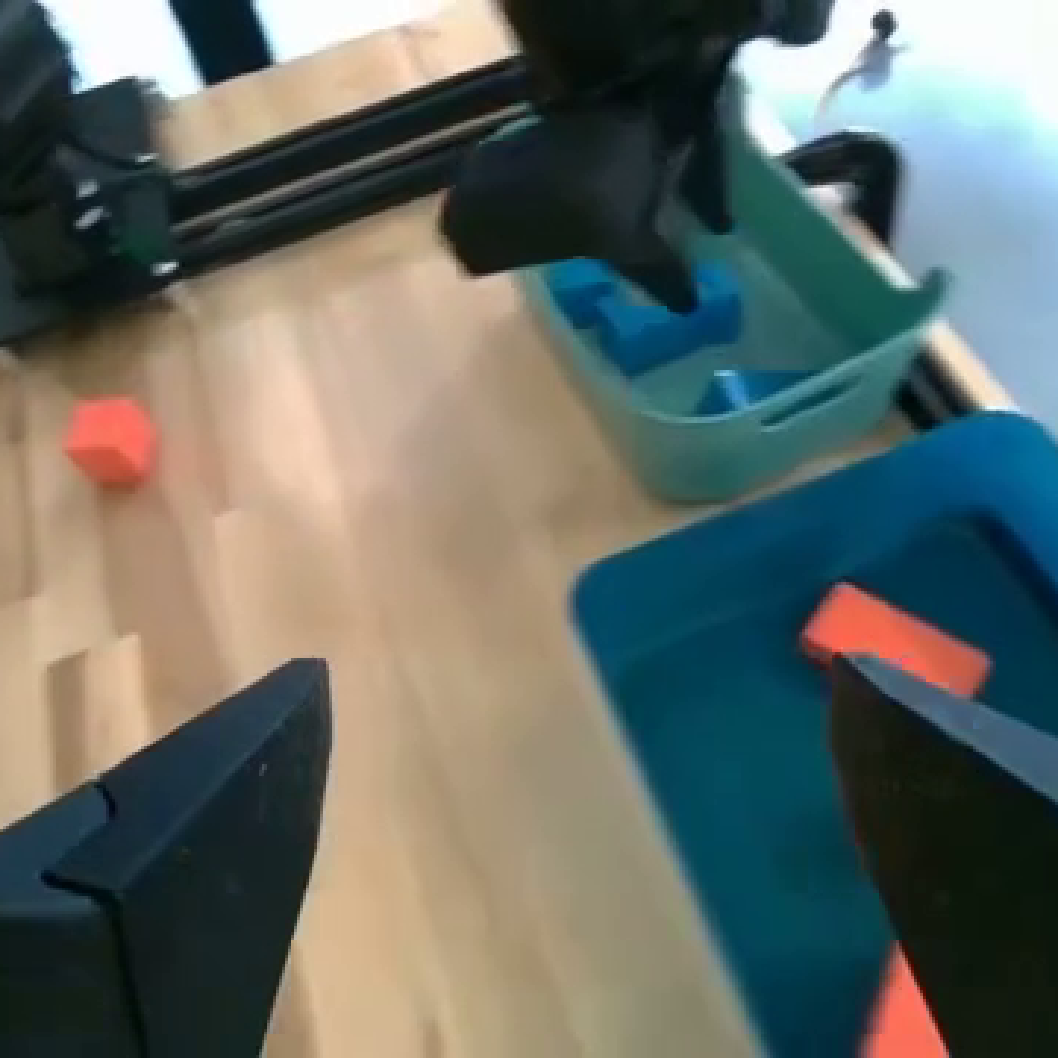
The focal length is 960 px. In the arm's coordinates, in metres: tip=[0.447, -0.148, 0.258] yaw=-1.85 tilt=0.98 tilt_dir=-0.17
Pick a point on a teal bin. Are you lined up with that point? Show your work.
Teal bin: pixel (836, 324)
Where the gripper would land, going straight down: (651, 1024)
Error right in the picture ~ 0.112 m
Error up in the picture ~ 0.290 m
Picture right, in the arm's axes = (cos(yaw), sin(yaw)) = (cos(-1.85), sin(-1.85)) = (-0.276, -0.961)
Picture up, in the arm's axes = (-sin(yaw), cos(yaw)) = (0.961, -0.276)
Move = error right * picture right + error up * picture up = 0.112 * (-0.276, -0.961) + 0.290 * (0.961, -0.276) = (0.248, -0.188) m
New position = tip + move = (0.447, -0.148) + (0.248, -0.188) = (0.695, -0.336) m
Distance to move = sqrt(0.248**2 + (-0.188)**2) = 0.311 m
Lined up (within 0.02 m)? 0.311 >= 0.02, so no
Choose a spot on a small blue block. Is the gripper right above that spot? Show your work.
Small blue block: pixel (580, 292)
Where the gripper would land, going straight down: (651, 1024)
Error right in the picture ~ -0.006 m
Error up in the picture ~ 0.314 m
Picture right, in the arm's axes = (cos(yaw), sin(yaw)) = (cos(-1.85), sin(-1.85)) = (-0.276, -0.961)
Picture up, in the arm's axes = (-sin(yaw), cos(yaw)) = (0.961, -0.276)
Move = error right * picture right + error up * picture up = -0.006 * (-0.276, -0.961) + 0.314 * (0.961, -0.276) = (0.303, -0.081) m
New position = tip + move = (0.447, -0.148) + (0.303, -0.081) = (0.750, -0.229) m
Distance to move = sqrt(0.303**2 + (-0.081)**2) = 0.314 m
Lined up (within 0.02 m)? 0.314 >= 0.02, so no
